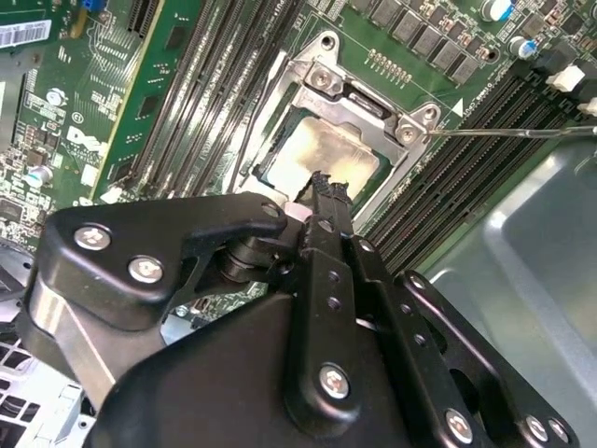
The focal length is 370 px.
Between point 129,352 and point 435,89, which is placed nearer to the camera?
point 129,352

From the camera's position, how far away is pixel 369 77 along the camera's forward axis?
0.16m

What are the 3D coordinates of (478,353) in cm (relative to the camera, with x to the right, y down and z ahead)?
(4.8, 3.4, 9.7)

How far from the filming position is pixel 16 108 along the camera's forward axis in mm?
168

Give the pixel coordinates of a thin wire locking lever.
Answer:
[513,131]

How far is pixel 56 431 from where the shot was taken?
0.22 m

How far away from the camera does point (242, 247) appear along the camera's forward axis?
0.11 meters

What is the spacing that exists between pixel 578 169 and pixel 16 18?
0.730ft

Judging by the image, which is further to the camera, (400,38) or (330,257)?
(400,38)

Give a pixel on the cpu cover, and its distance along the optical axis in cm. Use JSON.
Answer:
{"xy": [322, 78], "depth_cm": 15.7}

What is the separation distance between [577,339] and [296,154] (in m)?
0.13

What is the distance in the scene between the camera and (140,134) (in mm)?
161

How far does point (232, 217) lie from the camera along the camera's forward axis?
0.327 feet

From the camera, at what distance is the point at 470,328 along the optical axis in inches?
4.20

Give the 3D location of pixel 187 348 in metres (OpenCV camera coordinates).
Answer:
(-0.019, 0.022, 0.063)

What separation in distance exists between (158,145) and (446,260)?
0.541 feet

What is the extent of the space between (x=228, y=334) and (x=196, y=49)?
0.13 metres

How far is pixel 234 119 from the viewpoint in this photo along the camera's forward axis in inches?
6.66

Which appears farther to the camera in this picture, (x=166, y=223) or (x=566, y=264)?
(x=566, y=264)
